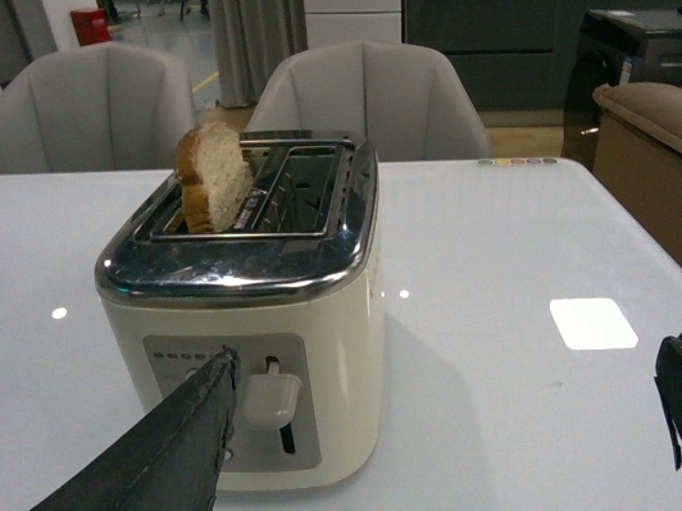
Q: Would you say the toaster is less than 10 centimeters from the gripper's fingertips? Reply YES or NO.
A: NO
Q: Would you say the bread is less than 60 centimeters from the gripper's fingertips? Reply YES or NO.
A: YES
